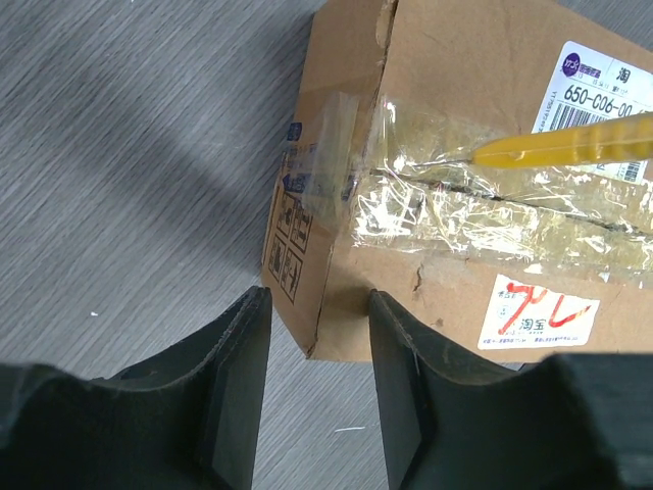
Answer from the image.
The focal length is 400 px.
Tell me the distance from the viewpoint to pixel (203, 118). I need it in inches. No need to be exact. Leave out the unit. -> 8
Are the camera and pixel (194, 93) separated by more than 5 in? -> yes
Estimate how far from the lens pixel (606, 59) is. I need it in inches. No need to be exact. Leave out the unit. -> 6
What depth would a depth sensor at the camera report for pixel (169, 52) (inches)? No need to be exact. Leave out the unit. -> 7
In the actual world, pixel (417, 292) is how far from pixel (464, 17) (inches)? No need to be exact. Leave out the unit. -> 4
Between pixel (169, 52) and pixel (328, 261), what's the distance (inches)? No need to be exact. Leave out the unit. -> 5
